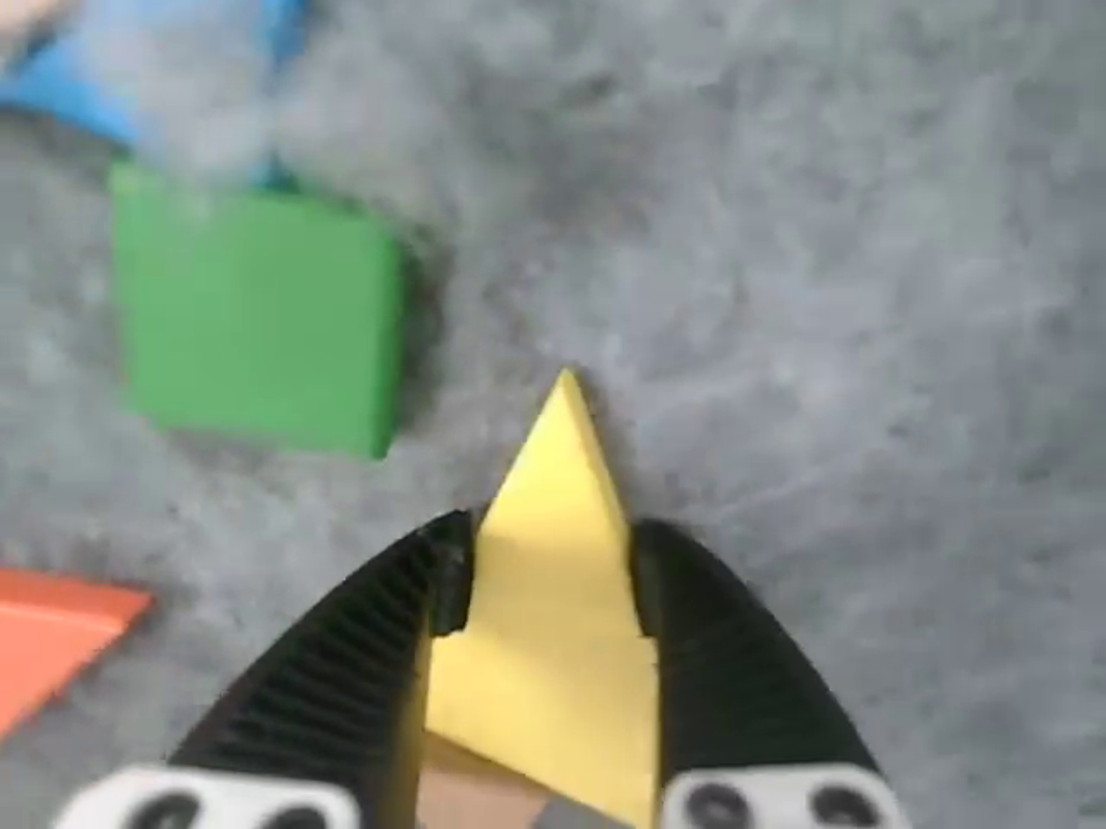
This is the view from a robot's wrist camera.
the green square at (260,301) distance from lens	0.10 metres
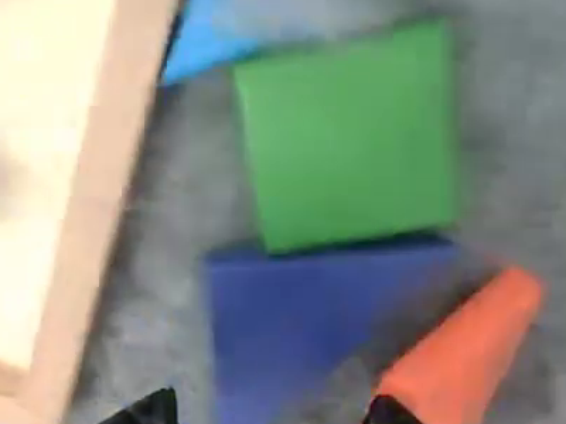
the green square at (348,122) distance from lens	0.11 metres
